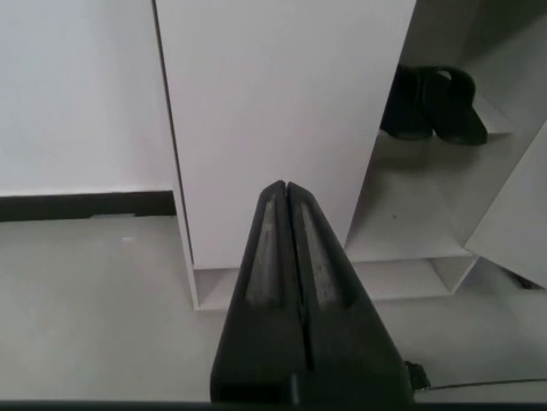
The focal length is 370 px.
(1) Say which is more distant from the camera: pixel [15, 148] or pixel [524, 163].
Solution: pixel [15, 148]
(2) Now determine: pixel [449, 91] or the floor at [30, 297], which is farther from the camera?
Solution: the floor at [30, 297]
